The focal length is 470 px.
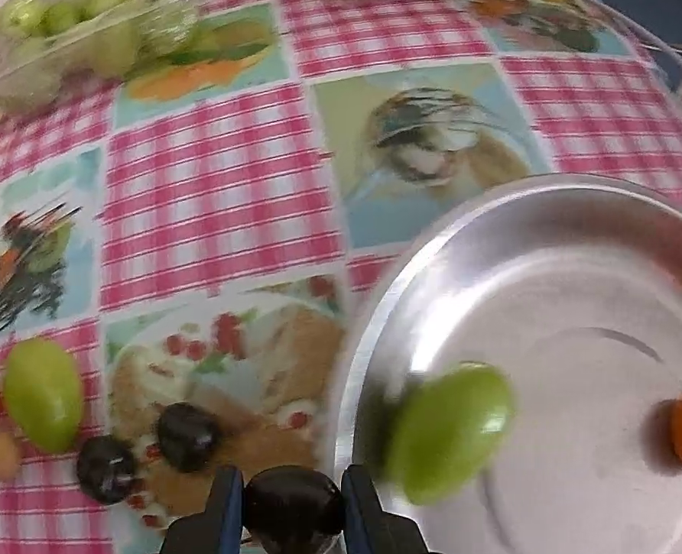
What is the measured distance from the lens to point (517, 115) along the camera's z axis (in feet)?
0.800

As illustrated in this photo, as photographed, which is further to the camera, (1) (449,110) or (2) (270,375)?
(1) (449,110)

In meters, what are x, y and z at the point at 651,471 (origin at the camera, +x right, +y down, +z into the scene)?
(0.139, 0.076, 0.159)

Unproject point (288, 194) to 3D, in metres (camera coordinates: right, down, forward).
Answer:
(-0.025, -0.041, 0.229)

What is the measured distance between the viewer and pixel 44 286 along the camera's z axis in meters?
0.221

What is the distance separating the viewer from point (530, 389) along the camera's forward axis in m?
0.179

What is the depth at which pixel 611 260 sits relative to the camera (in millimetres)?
195

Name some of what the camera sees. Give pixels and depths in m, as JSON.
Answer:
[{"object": "metal dish", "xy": [580, 200], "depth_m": 0.185}, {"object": "green fruit", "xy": [450, 434], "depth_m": 0.146}, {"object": "dark plum", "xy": [293, 515], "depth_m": 0.100}]

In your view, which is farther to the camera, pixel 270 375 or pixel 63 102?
pixel 63 102

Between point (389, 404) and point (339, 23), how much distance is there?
10.10 inches

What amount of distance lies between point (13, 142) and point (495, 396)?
350 mm

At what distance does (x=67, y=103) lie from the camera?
28.9 cm

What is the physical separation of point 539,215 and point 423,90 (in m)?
0.110

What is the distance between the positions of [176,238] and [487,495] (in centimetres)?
18.5

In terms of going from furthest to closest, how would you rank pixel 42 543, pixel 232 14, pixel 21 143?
1. pixel 232 14
2. pixel 21 143
3. pixel 42 543

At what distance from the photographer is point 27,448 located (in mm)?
182

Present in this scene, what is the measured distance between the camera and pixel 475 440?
0.145 meters

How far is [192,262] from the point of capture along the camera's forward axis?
0.713 ft
